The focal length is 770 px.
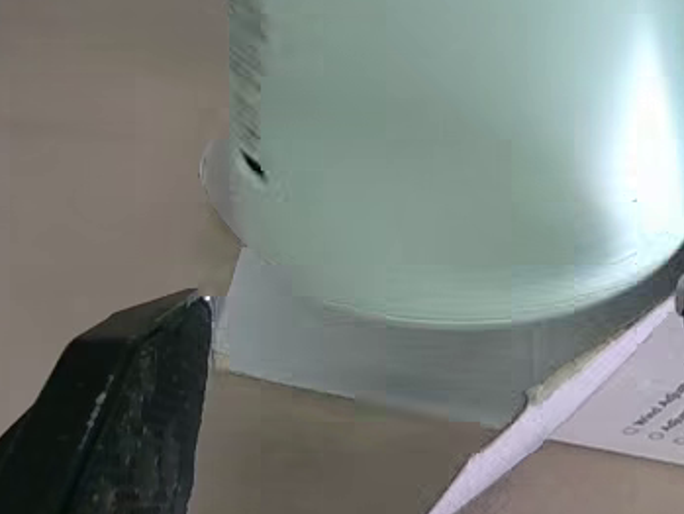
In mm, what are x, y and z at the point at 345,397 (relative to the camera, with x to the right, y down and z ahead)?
(1, 34, 187)

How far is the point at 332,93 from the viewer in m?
0.100

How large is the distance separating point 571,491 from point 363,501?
5.1 centimetres

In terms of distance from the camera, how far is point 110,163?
0.219 meters

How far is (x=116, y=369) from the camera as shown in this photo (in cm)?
7.4

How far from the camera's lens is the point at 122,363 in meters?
0.076

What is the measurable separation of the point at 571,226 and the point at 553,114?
0.016m

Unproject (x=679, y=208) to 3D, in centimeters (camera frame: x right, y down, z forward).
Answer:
(5.1, -0.7, 11.2)

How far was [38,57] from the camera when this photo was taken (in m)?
0.239

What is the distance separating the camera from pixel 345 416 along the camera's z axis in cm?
18.4

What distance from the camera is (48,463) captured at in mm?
65

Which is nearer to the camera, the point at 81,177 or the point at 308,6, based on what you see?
the point at 308,6

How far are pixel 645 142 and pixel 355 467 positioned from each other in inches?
4.11

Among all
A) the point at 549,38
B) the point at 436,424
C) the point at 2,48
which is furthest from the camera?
the point at 2,48

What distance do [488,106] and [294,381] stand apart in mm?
108

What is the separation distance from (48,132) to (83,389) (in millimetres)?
168

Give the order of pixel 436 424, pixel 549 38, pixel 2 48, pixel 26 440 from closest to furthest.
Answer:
pixel 26 440
pixel 549 38
pixel 436 424
pixel 2 48

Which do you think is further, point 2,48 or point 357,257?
point 2,48

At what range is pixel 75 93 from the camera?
0.233 meters

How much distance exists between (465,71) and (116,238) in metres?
0.134

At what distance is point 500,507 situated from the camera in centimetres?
17.6

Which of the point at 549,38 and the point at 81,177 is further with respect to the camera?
the point at 81,177

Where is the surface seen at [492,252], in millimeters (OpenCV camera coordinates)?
(20, -1, 103)
